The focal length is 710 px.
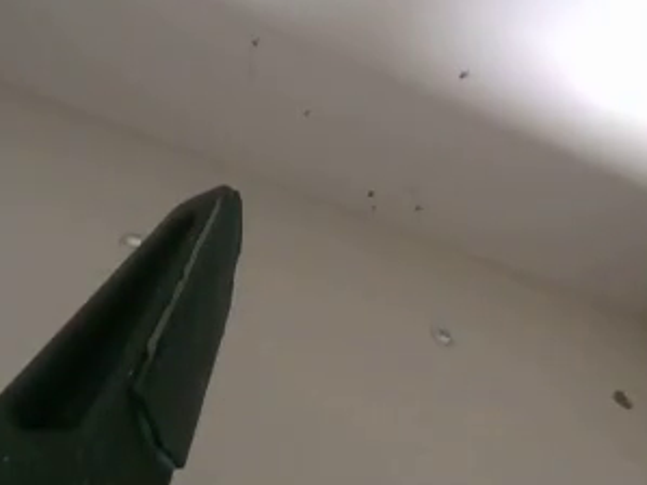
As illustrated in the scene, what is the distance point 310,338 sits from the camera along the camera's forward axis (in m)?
0.197

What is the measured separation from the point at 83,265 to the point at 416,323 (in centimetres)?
9.5

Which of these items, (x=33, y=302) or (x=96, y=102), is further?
(x=96, y=102)

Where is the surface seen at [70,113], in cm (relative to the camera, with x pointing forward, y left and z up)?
(24.0, 7.6, 4.0)

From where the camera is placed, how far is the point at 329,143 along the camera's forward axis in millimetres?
250

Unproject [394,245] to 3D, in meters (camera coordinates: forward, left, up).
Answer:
(0.255, -0.026, -0.001)

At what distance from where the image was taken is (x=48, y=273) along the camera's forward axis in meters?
0.181

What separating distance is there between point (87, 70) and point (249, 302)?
0.308 ft

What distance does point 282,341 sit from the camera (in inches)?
7.56

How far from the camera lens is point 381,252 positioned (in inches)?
9.74

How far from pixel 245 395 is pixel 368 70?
0.117 meters

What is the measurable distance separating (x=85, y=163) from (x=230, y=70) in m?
0.052

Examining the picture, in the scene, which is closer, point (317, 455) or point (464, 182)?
point (317, 455)

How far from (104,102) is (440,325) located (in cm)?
12.8

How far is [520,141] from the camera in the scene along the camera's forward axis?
0.249m

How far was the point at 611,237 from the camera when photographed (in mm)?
269

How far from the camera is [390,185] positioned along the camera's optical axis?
0.258 metres

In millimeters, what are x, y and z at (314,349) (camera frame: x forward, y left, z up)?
(194, 2, -29)

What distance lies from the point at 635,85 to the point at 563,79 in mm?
27

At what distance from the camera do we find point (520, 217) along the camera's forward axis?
0.265m

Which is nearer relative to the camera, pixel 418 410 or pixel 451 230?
pixel 418 410
